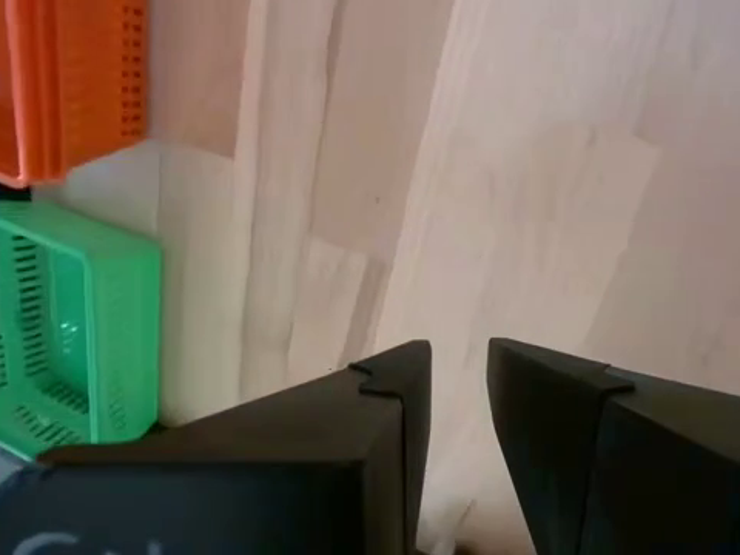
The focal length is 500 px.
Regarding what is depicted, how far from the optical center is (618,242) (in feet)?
0.656

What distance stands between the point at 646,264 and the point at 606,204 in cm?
3.0

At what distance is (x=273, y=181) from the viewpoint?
0.253m

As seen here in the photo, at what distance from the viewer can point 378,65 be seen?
0.724 feet

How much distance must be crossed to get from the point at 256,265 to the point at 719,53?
0.734 feet

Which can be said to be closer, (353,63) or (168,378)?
(353,63)

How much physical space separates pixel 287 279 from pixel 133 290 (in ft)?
0.287

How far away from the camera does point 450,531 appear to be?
260 mm

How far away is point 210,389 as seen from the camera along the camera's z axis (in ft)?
0.984

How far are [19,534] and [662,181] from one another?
21.4 cm

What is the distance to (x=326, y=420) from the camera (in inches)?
2.04

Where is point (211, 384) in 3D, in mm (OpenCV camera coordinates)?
(-92, 63, 298)

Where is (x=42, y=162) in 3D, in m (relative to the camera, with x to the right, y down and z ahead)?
(-0.135, -0.047, 0.216)

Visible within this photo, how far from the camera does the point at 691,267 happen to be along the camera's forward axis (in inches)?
7.54

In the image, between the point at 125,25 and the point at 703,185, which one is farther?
the point at 125,25

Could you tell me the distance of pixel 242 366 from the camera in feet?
0.940

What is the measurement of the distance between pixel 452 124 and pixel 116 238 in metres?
0.194

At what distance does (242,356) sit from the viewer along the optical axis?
0.936ft

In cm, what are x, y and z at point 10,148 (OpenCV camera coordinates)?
(-16.7, -6.0, 24.4)

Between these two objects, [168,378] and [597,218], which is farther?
[168,378]

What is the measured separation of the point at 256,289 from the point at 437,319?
99 millimetres
